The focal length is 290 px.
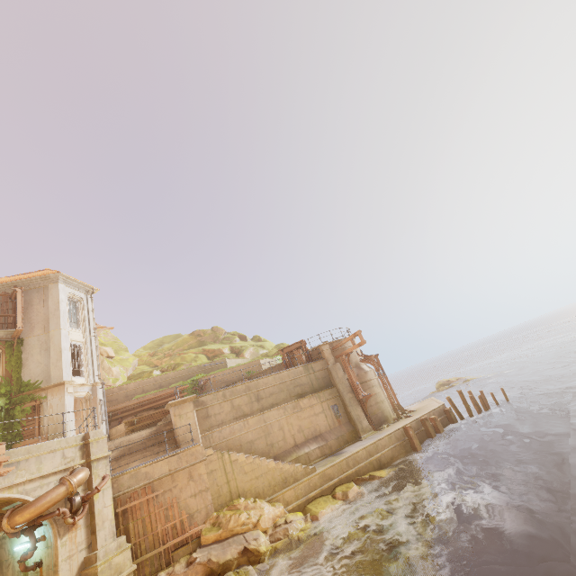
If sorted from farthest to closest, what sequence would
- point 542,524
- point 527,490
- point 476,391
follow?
point 476,391
point 527,490
point 542,524

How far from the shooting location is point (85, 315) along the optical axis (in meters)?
23.5

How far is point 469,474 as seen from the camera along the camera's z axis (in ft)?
46.9

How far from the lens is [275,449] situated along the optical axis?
1748 centimetres

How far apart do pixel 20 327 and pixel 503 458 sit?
2983cm

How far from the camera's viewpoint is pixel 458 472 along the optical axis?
15.0 meters

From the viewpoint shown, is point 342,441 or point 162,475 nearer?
point 162,475

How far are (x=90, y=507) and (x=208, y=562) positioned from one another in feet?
16.0

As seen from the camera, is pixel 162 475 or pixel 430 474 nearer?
pixel 162 475

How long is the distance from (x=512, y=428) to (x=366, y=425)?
897cm

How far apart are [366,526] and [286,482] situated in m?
4.43

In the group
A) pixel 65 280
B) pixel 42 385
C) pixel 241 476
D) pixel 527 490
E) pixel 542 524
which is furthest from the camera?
pixel 65 280

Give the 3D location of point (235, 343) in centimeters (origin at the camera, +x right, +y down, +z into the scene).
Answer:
(-720, 757, 3941)

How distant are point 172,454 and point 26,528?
4911 mm

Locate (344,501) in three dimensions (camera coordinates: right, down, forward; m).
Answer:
(2.81, 10.66, 14.37)

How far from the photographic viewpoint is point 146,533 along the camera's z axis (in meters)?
11.5

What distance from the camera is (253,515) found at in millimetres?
12766

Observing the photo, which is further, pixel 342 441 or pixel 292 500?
pixel 342 441

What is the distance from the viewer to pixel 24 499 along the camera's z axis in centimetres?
933

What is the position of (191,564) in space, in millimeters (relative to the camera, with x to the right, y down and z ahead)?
(-3687, 10548, 10977)

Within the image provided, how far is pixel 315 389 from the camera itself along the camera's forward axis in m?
20.8

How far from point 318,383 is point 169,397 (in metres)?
12.6

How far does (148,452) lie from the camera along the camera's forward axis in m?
14.9
